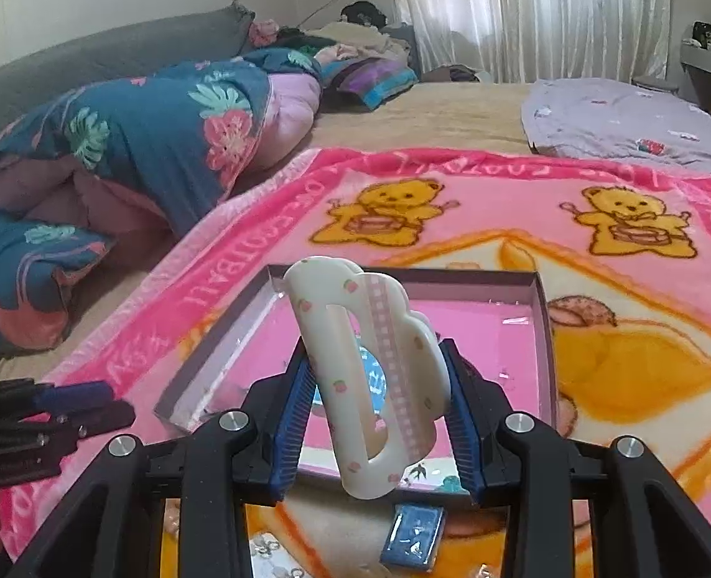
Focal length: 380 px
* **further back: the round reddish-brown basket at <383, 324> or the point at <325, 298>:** Not visible.
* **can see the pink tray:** Yes.
